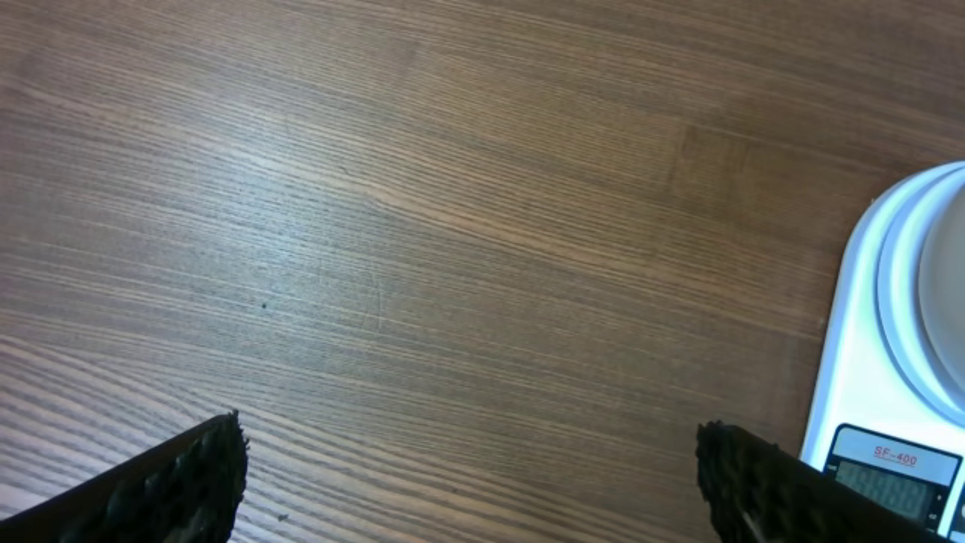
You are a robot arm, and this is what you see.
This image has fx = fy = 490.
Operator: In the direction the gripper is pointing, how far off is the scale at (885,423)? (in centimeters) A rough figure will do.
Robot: 12
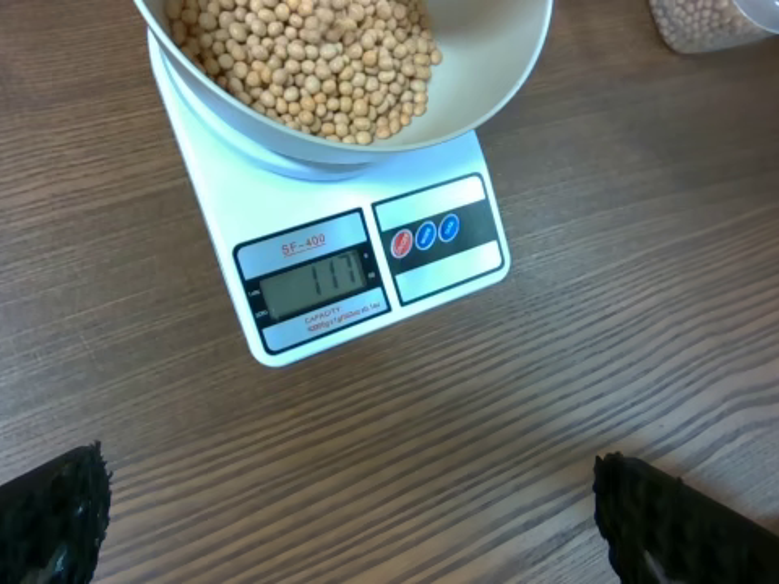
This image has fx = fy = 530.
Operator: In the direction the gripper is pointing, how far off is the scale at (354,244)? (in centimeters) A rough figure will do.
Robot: 18
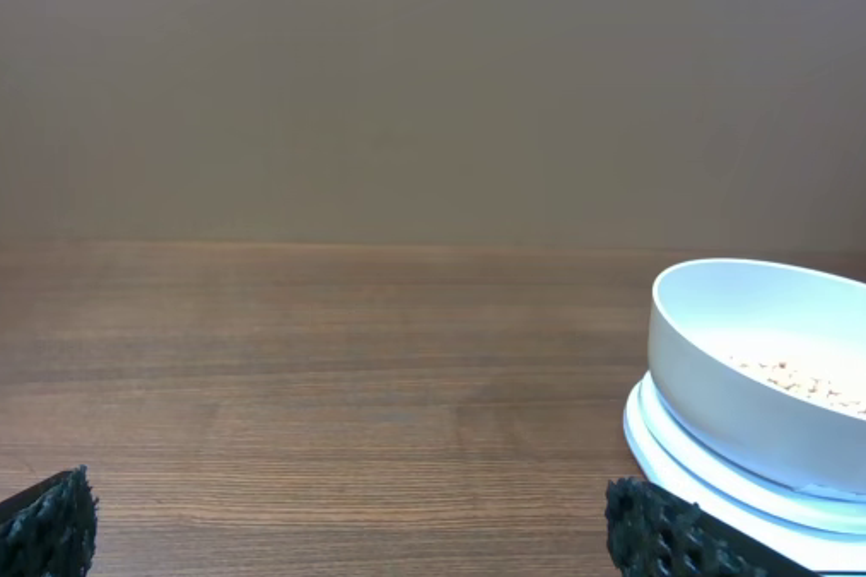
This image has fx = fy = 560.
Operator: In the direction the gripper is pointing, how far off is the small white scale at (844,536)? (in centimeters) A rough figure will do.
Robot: 12
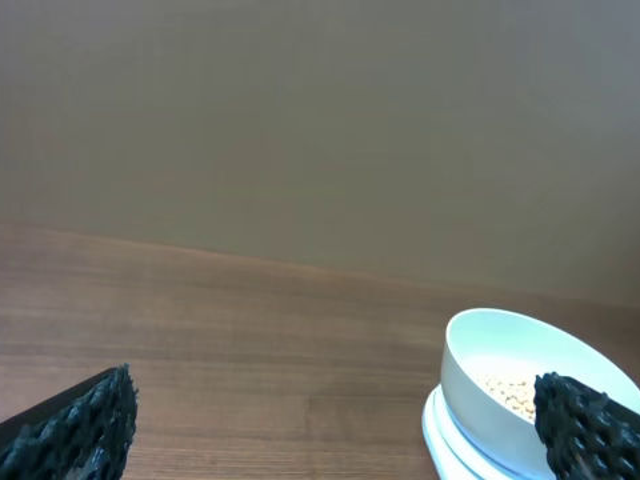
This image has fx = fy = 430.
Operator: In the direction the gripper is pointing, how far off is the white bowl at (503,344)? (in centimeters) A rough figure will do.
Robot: 27
